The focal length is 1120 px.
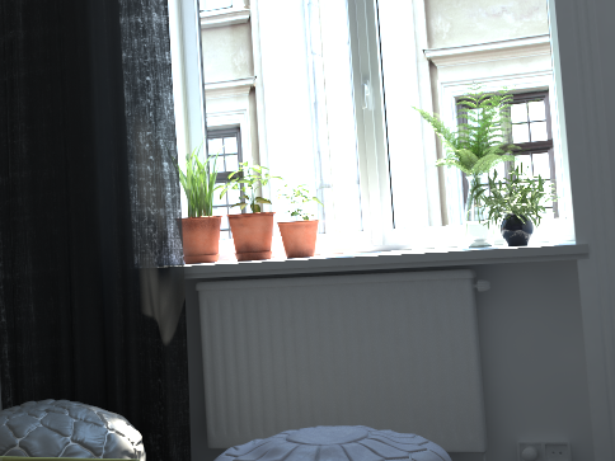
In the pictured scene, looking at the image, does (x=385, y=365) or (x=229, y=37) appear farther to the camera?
(x=229, y=37)

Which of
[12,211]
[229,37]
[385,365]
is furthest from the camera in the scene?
[229,37]

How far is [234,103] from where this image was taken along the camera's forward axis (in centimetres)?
451

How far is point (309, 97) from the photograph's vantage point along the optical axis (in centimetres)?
440

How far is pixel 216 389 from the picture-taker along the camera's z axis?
4.05 m

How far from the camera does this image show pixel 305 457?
2525 mm

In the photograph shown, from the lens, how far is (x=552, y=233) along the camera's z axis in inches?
161

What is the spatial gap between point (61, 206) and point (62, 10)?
2.37 ft

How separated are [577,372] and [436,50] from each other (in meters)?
1.30

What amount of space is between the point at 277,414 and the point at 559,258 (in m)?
1.13

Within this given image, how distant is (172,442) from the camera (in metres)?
3.90

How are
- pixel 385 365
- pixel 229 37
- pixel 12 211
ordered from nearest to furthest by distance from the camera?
pixel 385 365
pixel 12 211
pixel 229 37

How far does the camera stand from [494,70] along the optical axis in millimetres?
4155

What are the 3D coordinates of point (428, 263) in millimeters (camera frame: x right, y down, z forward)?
(397, 106, 3729)

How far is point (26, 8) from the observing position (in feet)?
13.5

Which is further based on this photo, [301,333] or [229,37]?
[229,37]

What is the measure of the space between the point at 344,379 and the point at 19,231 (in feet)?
4.27

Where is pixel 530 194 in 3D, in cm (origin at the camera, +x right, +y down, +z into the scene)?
(74, -12, 378)

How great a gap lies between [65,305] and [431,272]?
1.34 m

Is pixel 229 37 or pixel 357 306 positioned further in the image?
pixel 229 37

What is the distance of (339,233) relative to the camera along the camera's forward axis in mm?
4365

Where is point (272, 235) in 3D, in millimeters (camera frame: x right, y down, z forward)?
(-141, 18, 4467)

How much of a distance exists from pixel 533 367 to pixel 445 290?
1.24 ft
